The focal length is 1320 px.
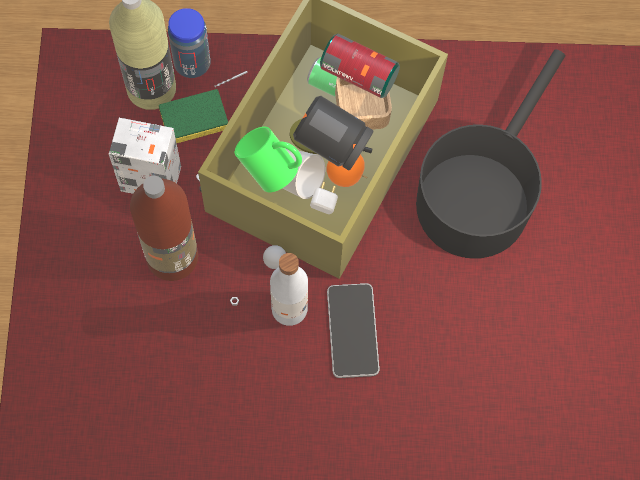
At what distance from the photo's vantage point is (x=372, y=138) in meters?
2.309

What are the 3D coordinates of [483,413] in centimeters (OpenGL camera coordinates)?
(26.6, -28.3, -214.3)

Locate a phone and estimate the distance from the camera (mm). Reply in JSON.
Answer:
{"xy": [353, 330], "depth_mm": 2180}

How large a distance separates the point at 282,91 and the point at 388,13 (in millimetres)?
1161

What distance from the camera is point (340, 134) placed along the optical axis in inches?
83.59

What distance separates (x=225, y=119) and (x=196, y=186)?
12.8cm

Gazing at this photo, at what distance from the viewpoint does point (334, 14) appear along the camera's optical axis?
7.322 ft

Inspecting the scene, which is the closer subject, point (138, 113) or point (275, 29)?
point (138, 113)

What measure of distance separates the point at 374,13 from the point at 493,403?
154.1 cm

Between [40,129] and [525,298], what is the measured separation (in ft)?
2.921

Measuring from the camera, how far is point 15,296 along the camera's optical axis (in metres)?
2.200

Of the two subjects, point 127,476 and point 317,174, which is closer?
point 127,476

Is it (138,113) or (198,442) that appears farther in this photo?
(138,113)

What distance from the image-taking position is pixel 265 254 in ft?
7.214

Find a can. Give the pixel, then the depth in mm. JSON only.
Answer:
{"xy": [359, 65], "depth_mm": 2185}

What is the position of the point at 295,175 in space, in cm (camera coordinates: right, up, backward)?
(-4.0, 10.6, -217.1)

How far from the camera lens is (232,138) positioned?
2163mm

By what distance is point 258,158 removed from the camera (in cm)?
210.1

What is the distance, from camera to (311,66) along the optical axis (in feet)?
7.552
